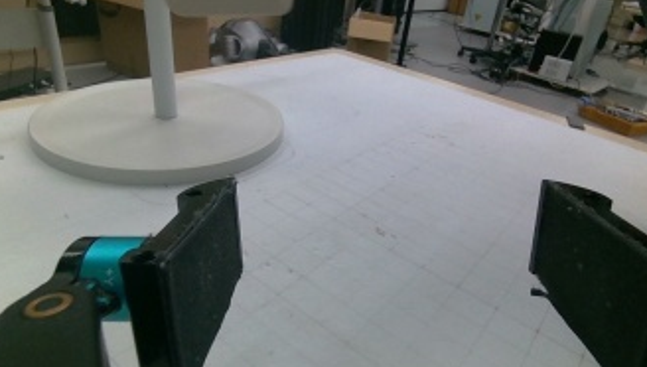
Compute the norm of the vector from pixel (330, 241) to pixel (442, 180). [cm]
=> ~14.0 centimeters.
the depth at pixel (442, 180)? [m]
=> ~0.368 meters.
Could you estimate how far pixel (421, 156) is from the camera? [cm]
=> ~40.3 centimeters.
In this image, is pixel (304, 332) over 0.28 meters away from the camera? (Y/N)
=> N.
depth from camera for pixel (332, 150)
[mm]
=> ~393 millimeters.
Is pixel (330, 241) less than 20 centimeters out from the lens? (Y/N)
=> N.
